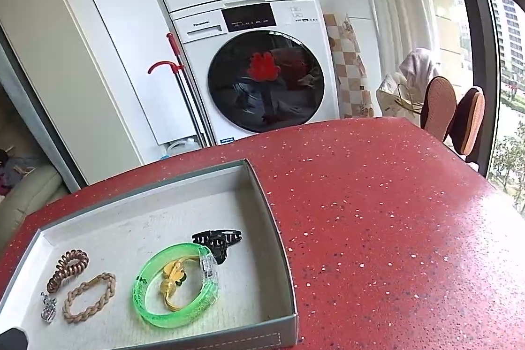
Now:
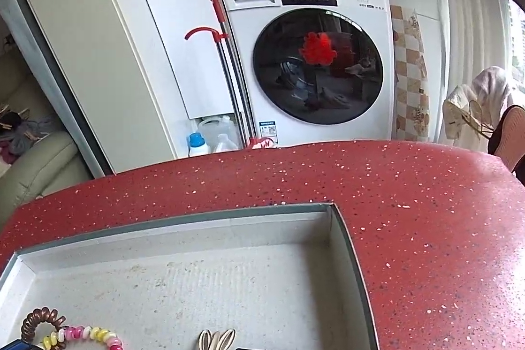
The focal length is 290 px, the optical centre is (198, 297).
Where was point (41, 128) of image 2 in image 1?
[27, 164]
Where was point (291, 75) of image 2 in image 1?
[244, 93]
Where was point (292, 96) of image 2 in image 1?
[247, 113]
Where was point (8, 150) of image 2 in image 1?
[1, 183]
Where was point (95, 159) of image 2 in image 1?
[78, 186]
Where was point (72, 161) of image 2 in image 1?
[58, 190]
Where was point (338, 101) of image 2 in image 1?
[293, 112]
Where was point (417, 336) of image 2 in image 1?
[314, 221]
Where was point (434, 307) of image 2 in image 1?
[327, 205]
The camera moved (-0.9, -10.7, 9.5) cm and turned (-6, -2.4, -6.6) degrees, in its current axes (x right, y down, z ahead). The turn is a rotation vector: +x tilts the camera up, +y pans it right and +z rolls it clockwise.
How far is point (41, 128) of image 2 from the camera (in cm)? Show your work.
In image 1: (27, 164)
Lens distortion: too large to triangulate
Depth by eye ≈ 90.5 cm
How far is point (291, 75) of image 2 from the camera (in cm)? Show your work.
In image 1: (244, 93)
Lens distortion: too large to triangulate
Depth by eye ≈ 78.2 cm
